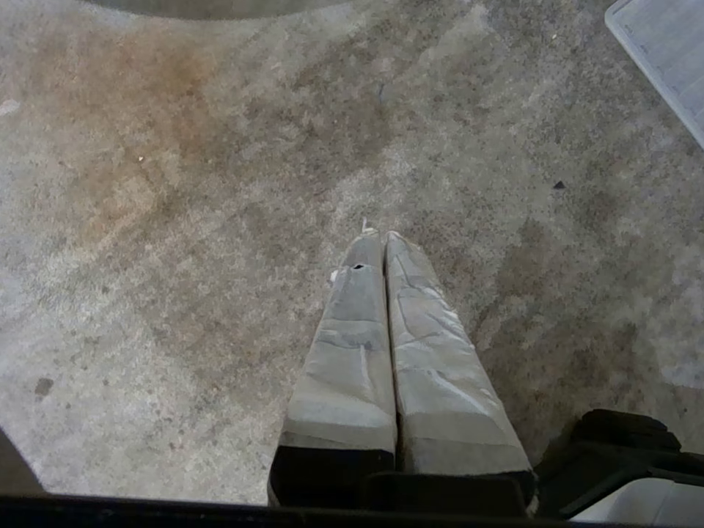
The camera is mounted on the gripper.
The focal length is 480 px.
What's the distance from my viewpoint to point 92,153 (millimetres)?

557 millimetres

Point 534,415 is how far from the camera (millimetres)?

577 millimetres

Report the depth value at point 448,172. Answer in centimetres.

58.2 centimetres

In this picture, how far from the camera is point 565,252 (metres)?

0.587 metres

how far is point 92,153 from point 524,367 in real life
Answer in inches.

22.8 inches

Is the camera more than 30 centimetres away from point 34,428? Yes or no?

Yes

